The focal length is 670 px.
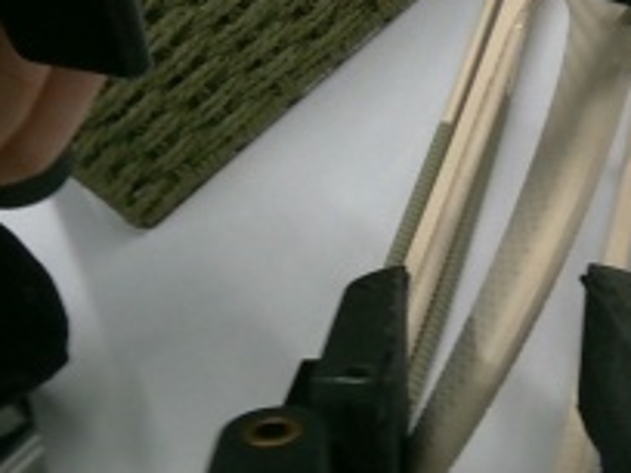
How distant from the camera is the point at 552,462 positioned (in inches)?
5.59

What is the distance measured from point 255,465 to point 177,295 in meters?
0.198

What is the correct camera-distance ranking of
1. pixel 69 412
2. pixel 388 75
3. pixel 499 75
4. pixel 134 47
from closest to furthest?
pixel 134 47, pixel 499 75, pixel 69 412, pixel 388 75

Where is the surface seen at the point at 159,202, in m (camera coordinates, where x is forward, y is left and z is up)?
(0.293, 0.062, 0.013)

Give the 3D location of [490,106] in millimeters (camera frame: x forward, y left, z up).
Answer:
(222, -59, 44)

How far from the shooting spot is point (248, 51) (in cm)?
27.8

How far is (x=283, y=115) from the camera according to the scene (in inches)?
11.70

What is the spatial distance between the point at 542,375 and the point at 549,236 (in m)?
0.093

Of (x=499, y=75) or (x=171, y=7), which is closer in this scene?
(x=499, y=75)

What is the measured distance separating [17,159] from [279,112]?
17.5 cm

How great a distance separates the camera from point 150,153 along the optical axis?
28.4 centimetres

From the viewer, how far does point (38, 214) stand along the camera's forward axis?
361 millimetres

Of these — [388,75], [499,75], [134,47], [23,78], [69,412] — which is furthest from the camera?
[388,75]

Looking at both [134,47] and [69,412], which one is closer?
[134,47]

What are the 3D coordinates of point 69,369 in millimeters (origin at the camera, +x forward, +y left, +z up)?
(267, 89, -50)

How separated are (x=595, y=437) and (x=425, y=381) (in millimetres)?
86

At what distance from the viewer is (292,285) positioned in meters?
0.228

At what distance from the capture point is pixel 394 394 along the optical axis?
0.081 metres

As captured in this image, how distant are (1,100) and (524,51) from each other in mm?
178

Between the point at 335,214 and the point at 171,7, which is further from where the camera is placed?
the point at 171,7

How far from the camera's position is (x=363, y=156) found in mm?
250

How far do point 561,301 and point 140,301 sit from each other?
0.541 feet

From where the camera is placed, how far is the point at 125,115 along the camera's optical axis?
0.273 m
